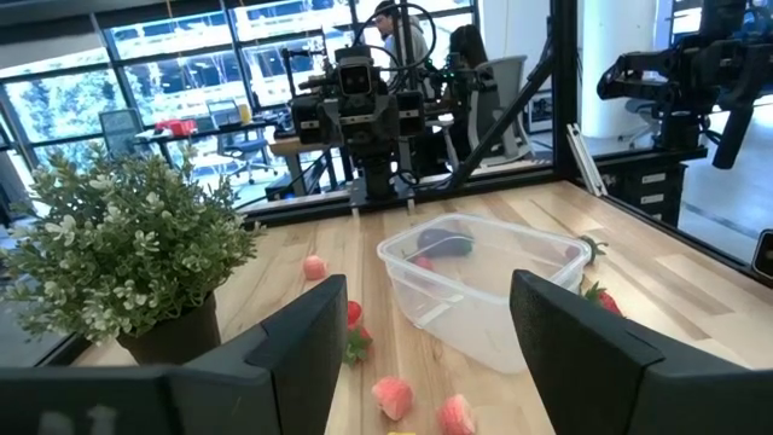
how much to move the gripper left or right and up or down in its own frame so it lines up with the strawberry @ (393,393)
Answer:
left: 8 millimetres and down: 167 millimetres
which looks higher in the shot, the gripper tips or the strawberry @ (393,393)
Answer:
the gripper tips
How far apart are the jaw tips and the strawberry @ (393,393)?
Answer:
216 millimetres
